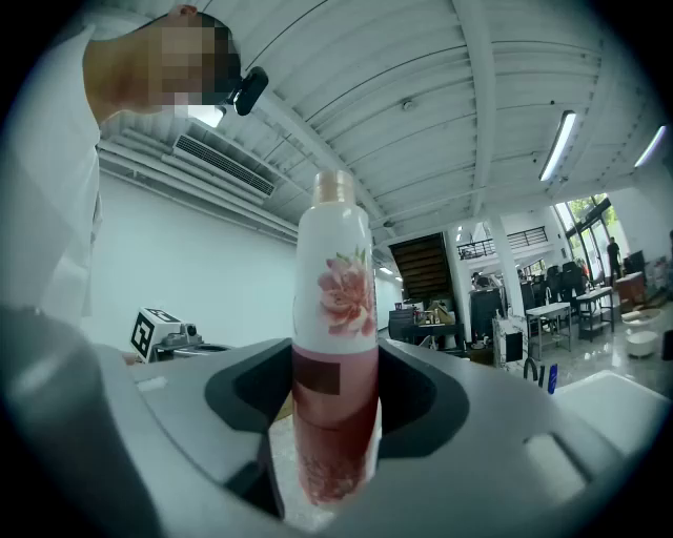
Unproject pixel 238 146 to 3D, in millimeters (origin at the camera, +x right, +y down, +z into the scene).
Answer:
(-976, -1147, 1174)

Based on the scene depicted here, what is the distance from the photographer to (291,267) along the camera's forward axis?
2980mm

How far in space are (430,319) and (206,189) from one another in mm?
3874

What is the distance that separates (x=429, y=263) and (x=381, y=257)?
1.415m

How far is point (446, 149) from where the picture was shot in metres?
1.425

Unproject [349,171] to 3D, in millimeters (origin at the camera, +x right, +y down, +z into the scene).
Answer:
(134, -1144, 1791)

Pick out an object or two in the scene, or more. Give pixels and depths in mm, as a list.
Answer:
- bottle (334, 346): 78 mm

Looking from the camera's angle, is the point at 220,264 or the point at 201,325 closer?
the point at 201,325

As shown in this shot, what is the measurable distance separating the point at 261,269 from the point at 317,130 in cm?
209.9

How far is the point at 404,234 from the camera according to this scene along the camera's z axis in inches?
131.32

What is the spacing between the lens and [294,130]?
3.723 ft

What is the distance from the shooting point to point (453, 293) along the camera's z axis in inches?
152.43

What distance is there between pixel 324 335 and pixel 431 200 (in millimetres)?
3033

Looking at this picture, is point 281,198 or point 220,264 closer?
point 220,264

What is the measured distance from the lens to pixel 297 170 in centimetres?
177.3

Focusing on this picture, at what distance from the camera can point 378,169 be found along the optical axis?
1821 millimetres

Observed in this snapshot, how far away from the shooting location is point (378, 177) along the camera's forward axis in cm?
194.4

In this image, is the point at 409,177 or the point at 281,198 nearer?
the point at 409,177
